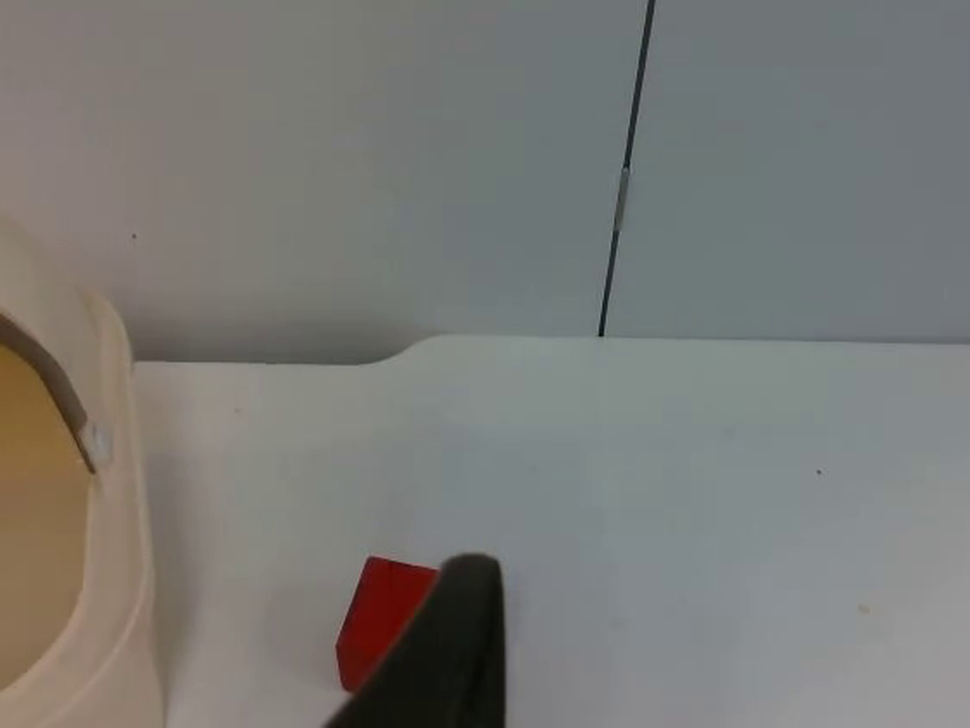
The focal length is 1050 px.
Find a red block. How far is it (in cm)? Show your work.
Pixel: (392, 589)
Edge pixels: (343, 685), (404, 564)
Size in pixels = √((404 − 343)² + (685 − 564)²) = 136 px
Actual size ≈ 6.6 cm
Depth = focal length × actual size ÷ size in pixels = 1050 × 6.6 ÷ 136 = 51.0 cm
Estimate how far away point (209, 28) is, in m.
0.54
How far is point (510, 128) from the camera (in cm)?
59.6
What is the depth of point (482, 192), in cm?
63.0
